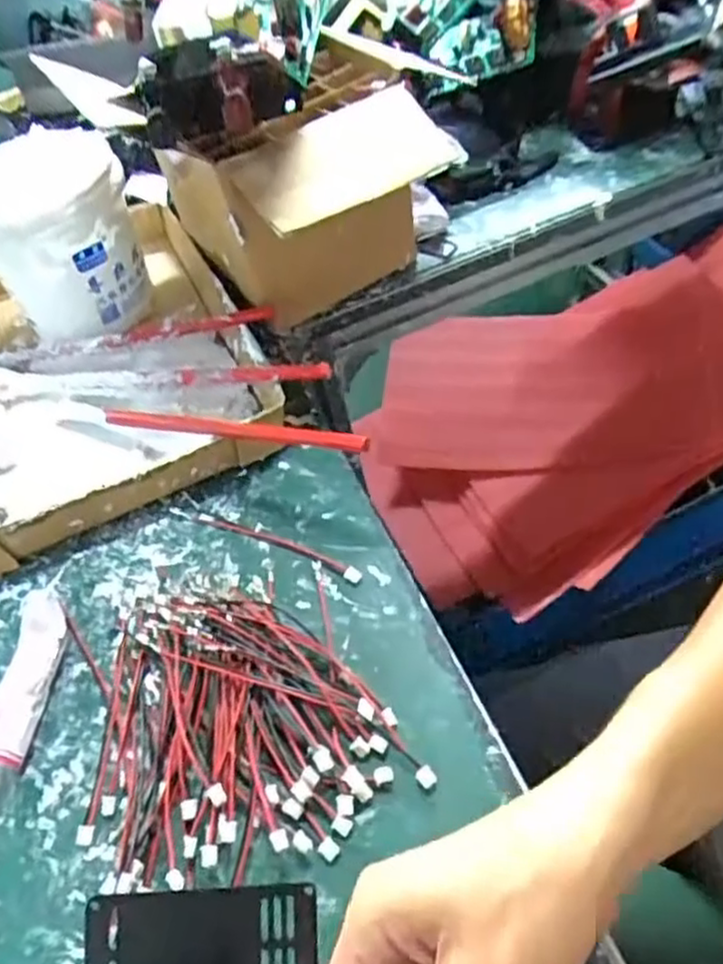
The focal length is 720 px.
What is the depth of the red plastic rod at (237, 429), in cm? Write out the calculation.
Edge pixels: (105, 414), (369, 444)
Actual span ≈ 16.9 cm
Span in pixels = sqrt((369 - 105)^2 + (444 - 414)^2) = 266 px
Depth = focal length * actual span / span in pixels = 720 * 16.9 / 266 = 45.7 cm
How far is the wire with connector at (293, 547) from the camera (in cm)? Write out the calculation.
Edge pixels: (198, 513), (362, 579)
Actual span ≈ 10.9 cm
Span in pixels = sqrt((362 - 198)^2 + (579 - 513)^2) = 177 px
Depth = focal length * actual span / span in pixels = 720 * 10.9 / 177 = 44.3 cm
